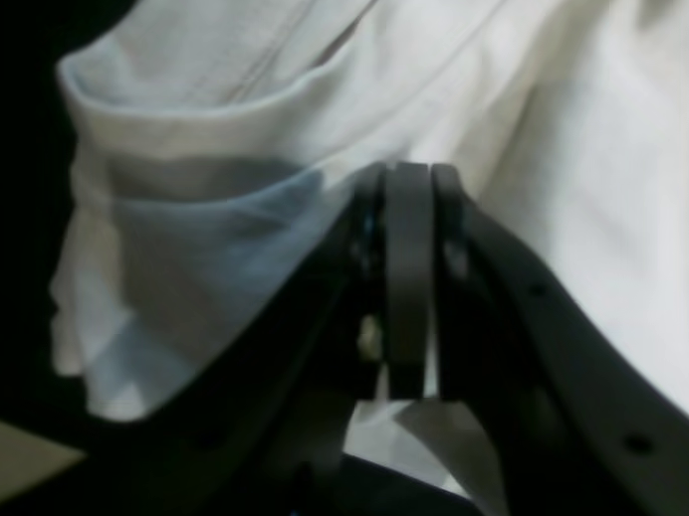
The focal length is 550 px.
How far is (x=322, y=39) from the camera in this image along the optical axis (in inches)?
4.37

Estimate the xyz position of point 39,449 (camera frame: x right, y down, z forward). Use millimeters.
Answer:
(-88, 56, 173)

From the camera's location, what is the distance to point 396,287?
0.297 ft

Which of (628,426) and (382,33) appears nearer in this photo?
(628,426)

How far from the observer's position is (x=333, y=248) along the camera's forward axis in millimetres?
91

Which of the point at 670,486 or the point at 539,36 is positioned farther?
the point at 539,36

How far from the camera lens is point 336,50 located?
0.112 metres

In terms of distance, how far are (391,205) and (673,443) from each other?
58 mm

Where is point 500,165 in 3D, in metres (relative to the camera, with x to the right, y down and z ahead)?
(0.036, -0.021, 0.122)

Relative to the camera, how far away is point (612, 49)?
11.3 centimetres

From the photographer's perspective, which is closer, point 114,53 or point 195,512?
point 195,512

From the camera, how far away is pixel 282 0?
0.111m

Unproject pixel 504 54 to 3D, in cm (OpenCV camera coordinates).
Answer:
(3.5, -4.5, 11.6)

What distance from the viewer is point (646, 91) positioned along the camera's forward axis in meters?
0.115

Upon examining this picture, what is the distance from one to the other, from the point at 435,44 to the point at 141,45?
0.196ft

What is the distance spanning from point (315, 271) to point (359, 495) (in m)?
0.105

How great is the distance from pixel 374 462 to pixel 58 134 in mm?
122

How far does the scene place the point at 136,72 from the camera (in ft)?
0.376

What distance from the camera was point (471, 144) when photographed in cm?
12.1
